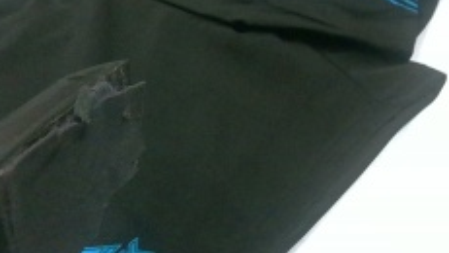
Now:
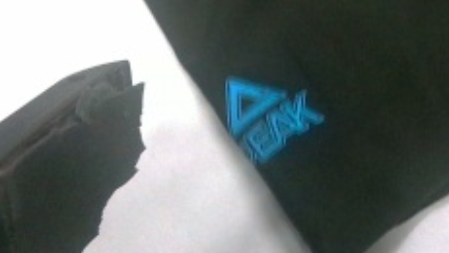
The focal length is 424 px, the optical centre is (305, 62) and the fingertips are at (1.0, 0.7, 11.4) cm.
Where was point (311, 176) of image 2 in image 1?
out of view
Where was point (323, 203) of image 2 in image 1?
out of view
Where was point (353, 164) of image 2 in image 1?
out of view
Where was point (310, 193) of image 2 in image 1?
out of view
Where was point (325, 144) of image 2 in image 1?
out of view
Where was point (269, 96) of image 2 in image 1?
[107, 251]
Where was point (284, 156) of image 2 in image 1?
out of view
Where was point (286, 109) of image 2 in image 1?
out of view
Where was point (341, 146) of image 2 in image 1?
out of view
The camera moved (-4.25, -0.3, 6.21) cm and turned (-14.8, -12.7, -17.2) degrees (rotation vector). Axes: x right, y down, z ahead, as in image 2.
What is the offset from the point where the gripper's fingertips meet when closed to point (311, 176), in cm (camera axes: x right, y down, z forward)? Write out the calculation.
Match in image 1: out of view, so can't triangulate
Depth by eye: about 13.2 cm
Right of the camera = (x - centre x) * depth / focal length = (311 - 305) * 13.2 / 424 = 0.2 cm
Down from the camera = (y - centre y) * depth / focal length = (176 - 62) * 13.2 / 424 = 3.5 cm
From the fingertips = (right, down, depth) - fingertips = (0.2, 3.5, 13.2) - (1.0, 0.7, 11.4) = (-0.8, 2.8, 1.8) cm
Would closing now pinch that exact spot? no
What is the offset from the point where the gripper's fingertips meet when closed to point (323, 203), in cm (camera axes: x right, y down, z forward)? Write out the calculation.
Match in image 1: out of view, so can't triangulate
Depth by eye: about 12.9 cm
Right of the camera = (x - centre x) * depth / focal length = (323 - 305) * 12.9 / 424 = 0.5 cm
Down from the camera = (y - centre y) * depth / focal length = (203 - 62) * 12.9 / 424 = 4.3 cm
From the fingertips = (right, down, depth) - fingertips = (0.5, 4.3, 12.9) - (1.0, 0.7, 11.4) = (-0.5, 3.6, 1.5) cm
Would closing now pinch that exact spot? no
